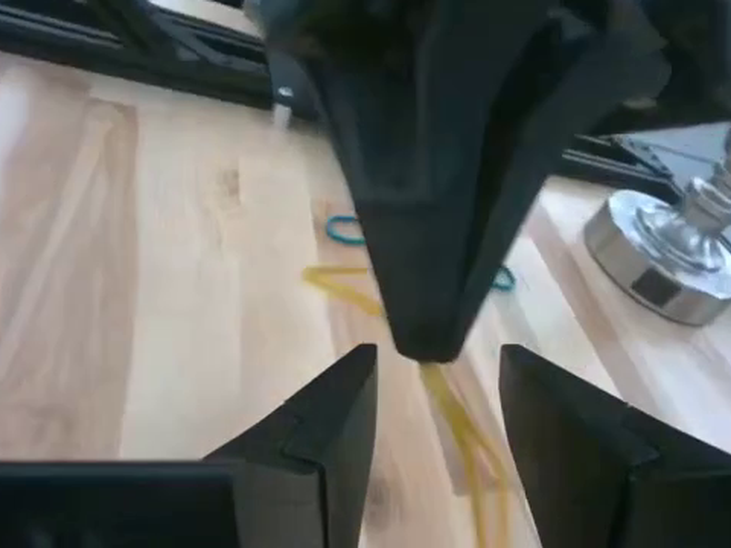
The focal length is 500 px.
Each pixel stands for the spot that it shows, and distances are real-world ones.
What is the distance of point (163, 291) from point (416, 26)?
0.189 m

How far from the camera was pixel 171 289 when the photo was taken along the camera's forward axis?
23.6cm

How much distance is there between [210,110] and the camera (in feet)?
1.152

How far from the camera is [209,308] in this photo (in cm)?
23.5

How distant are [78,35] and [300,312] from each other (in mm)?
239

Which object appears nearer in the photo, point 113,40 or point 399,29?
point 399,29

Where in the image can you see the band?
(460, 434)

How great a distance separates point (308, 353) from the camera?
0.772 feet

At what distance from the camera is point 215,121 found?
344 millimetres

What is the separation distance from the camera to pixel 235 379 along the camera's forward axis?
21.5 centimetres

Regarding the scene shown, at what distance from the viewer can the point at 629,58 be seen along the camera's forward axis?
0.100 metres

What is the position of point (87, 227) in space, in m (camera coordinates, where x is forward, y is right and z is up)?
(0.245, -0.133, 0.022)

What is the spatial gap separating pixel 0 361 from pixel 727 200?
1.442 ft

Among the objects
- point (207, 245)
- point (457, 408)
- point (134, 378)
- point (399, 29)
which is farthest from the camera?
point (207, 245)

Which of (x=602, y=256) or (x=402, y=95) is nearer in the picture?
(x=402, y=95)

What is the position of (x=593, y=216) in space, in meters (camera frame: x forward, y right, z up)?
(0.411, 0.195, 0.049)

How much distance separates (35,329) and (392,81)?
18.2cm

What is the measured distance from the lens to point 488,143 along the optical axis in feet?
0.331
